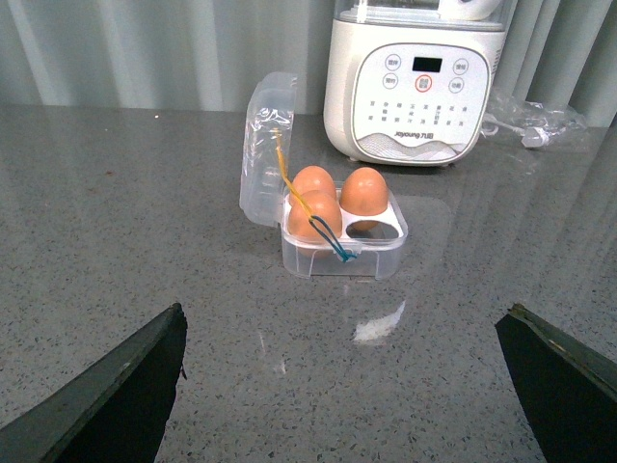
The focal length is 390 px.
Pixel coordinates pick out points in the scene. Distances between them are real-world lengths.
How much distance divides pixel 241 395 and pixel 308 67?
1.991 ft

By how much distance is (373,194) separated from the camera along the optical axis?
1.066 feet

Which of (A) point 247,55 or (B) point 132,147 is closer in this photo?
(B) point 132,147

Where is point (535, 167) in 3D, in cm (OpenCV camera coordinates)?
(32.3, -9.9, 54.2)

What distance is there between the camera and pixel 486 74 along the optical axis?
0.419 m

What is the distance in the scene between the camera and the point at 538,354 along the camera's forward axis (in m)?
0.085

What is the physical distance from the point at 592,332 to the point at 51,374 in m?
0.357

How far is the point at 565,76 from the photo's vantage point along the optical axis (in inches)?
27.19

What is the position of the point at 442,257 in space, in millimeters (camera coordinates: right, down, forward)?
(121, 18, 343)

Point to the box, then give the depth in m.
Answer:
[376,261], 0.301 m

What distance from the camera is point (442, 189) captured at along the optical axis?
0.464 m

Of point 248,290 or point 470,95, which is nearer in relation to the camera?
point 248,290

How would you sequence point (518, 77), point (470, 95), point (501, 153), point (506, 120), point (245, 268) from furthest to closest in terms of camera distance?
point (518, 77)
point (506, 120)
point (501, 153)
point (470, 95)
point (245, 268)

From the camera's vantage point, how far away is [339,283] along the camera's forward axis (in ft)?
0.996

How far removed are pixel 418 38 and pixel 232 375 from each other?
37.8 centimetres

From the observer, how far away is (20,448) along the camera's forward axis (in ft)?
0.186

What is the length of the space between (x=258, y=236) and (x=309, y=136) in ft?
1.010

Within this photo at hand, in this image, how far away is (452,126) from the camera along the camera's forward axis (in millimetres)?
447
